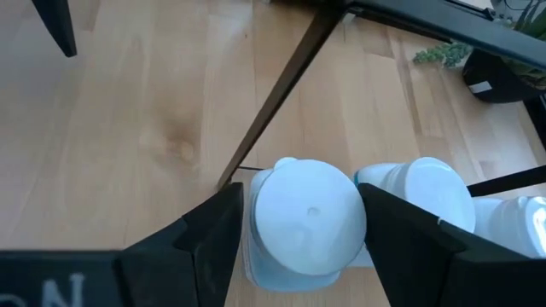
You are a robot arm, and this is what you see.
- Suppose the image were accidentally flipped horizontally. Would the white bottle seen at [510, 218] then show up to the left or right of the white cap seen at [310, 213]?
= left
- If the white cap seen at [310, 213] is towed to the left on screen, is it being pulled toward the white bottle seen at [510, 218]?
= no
